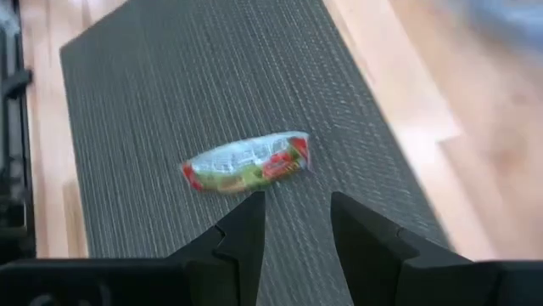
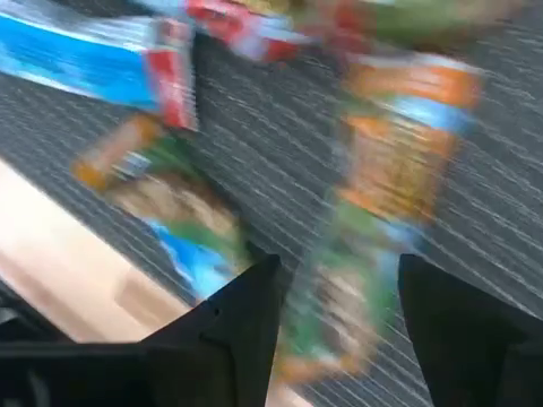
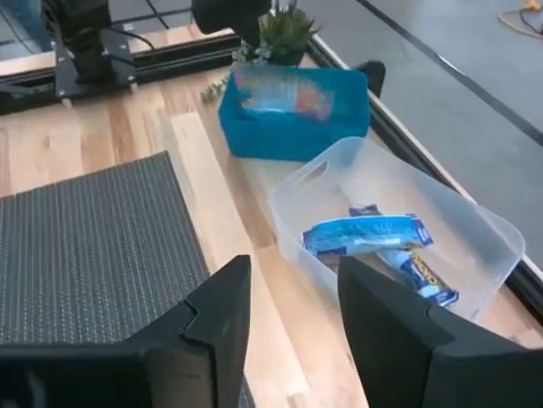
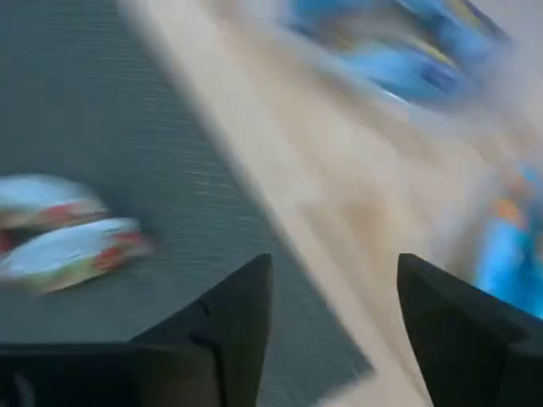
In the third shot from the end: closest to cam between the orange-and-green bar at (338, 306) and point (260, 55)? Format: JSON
{"result": "point (260, 55)"}
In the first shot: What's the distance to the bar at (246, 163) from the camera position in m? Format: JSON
{"result_m": 0.251}
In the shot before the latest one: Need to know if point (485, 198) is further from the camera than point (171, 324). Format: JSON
{"result": true}
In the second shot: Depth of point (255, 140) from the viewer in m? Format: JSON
{"result_m": 0.150}
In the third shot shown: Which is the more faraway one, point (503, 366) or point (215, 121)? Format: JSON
{"result": "point (215, 121)"}
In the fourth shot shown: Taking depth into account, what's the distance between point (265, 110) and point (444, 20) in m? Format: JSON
{"result_m": 0.139}
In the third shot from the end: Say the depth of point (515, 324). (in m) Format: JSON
{"result_m": 0.061}
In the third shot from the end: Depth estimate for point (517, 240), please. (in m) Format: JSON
{"result_m": 0.120}
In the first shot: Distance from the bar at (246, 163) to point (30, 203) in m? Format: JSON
{"result_m": 0.316}
